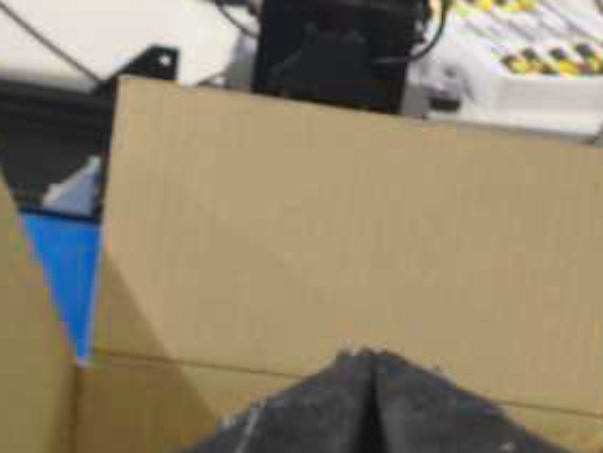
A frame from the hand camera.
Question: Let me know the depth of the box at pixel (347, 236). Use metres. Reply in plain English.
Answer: The box at pixel (347, 236) lies at roughly 0.447 m from the camera.

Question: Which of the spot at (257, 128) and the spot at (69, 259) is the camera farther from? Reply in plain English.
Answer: Of the spot at (257, 128) and the spot at (69, 259), the one with the larger depth is the spot at (69, 259).

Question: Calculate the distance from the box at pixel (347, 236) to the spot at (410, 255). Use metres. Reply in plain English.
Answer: The box at pixel (347, 236) and the spot at (410, 255) sit about 0.021 m from each other.

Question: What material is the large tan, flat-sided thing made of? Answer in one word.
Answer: Cardboard

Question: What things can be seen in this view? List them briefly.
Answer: Cardboard, dark gripper, black equipment, cables, yellow-and-black items

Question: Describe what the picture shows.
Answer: A blurry dark gripper is at the bottom edge in front of tan cardboard, with black equipment, cables and some yellow-and-black items behind it.

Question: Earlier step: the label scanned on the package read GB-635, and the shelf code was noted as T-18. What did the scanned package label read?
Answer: GB-635

